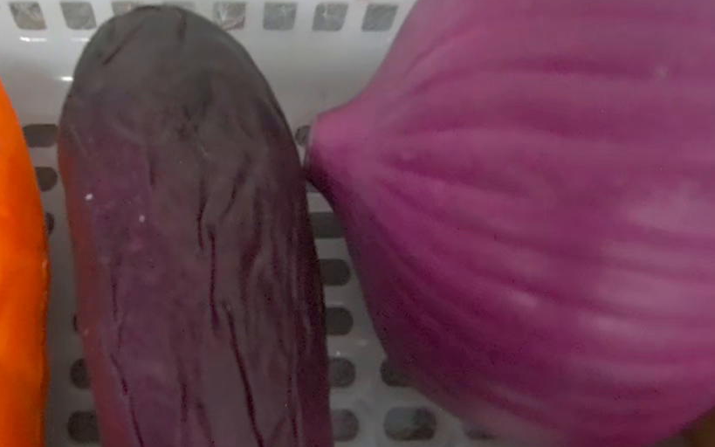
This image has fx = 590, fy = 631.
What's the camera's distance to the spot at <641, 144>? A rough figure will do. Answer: 7 centimetres
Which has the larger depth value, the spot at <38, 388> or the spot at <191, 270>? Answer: the spot at <38, 388>
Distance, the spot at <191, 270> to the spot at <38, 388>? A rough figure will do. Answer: 5 centimetres
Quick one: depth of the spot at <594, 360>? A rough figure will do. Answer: 8 centimetres
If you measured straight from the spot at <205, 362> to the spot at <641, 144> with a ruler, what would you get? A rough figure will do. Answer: 6 centimetres
